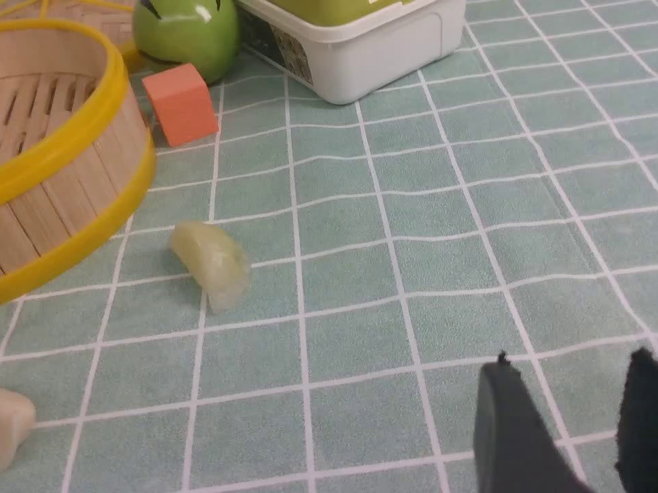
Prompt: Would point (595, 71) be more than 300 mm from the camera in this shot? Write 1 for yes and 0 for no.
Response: 1

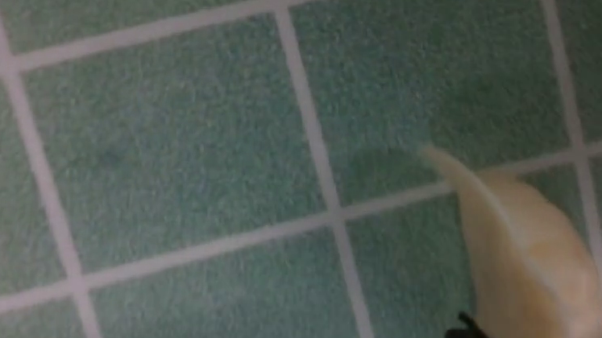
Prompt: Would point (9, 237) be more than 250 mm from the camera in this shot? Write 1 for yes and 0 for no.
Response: 0

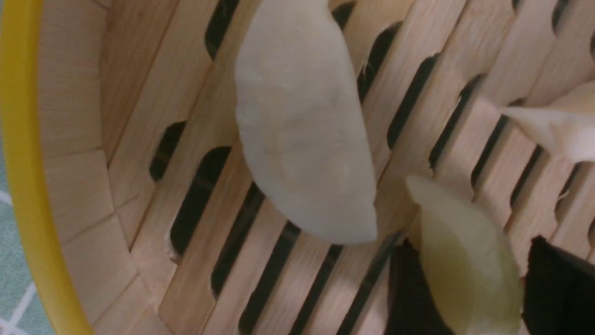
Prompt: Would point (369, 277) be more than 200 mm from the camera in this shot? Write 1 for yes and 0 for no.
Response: 0

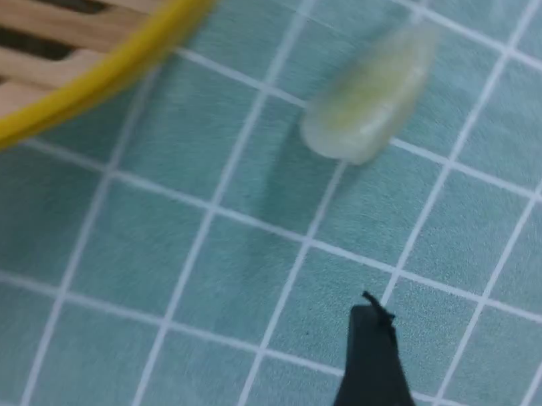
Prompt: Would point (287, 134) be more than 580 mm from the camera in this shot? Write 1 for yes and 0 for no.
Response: 0

